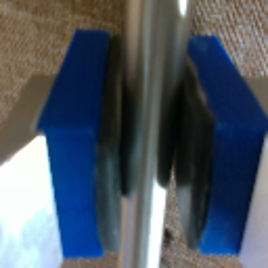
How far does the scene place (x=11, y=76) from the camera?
0.868 feet

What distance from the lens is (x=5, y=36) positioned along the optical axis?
0.815 ft

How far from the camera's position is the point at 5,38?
24.9 centimetres

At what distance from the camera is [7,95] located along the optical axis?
27.4 centimetres

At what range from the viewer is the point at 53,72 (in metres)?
0.25

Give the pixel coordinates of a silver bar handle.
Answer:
(157, 63)
